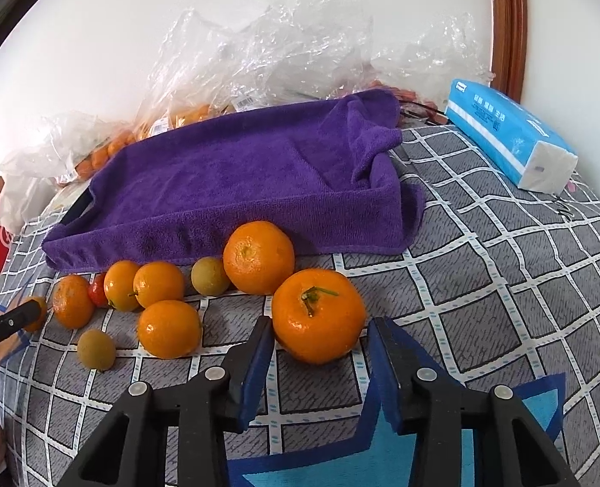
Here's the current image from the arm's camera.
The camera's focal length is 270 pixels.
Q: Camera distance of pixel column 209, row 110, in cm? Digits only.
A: 32.3
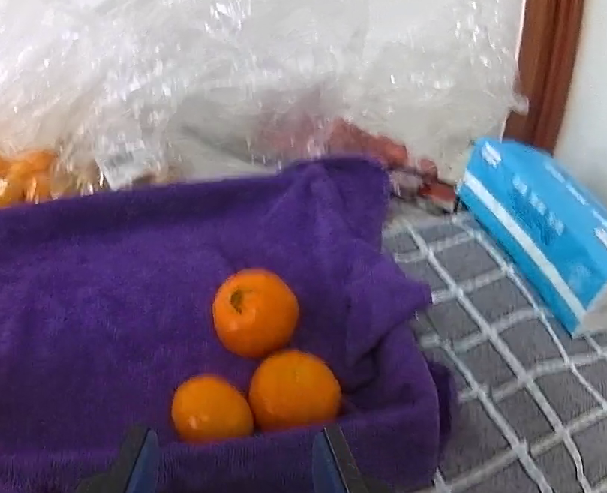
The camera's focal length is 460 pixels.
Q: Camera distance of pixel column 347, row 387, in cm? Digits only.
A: 21.5
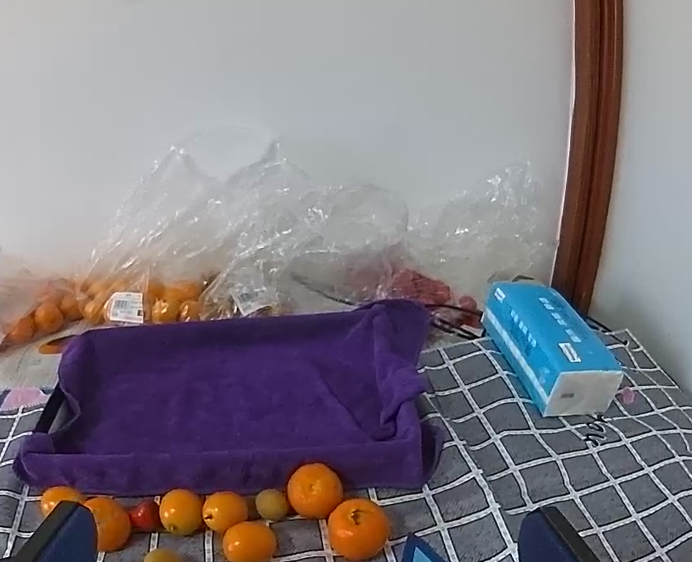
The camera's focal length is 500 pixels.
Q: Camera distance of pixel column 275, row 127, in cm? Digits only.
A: 61.7
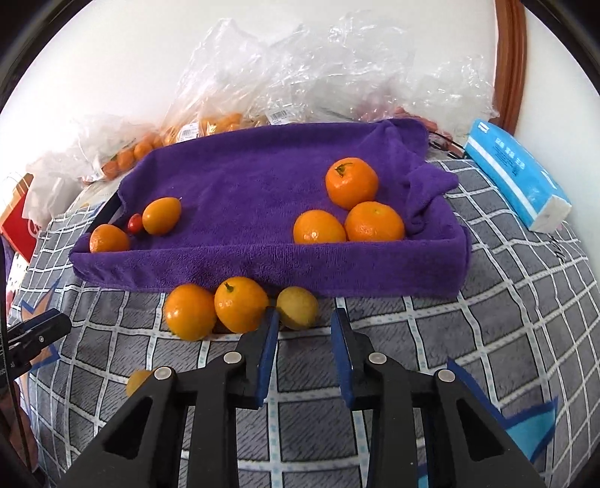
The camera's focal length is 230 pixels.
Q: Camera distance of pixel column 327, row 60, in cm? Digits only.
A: 21.6
